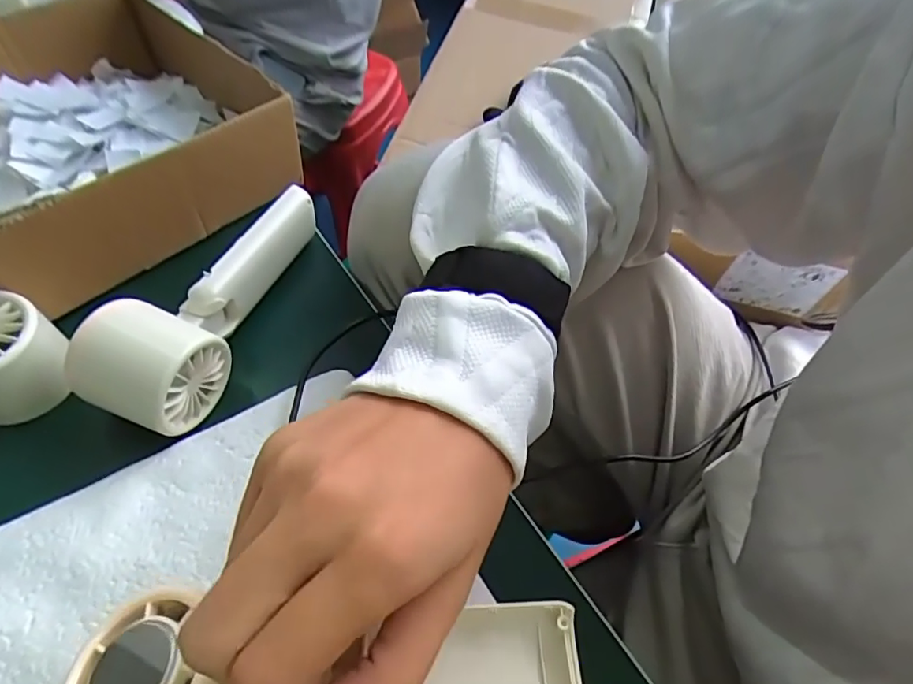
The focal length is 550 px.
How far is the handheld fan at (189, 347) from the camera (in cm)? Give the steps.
Edges: (291, 185), (149, 430)
Physical size ≈ 15.7 cm
Size in pixels = √((291 - 149)² + (430 - 185)²) = 283 px
Distance = focal length × physical size / size in pixels = 550 × 15.7 / 283 = 30.5 cm
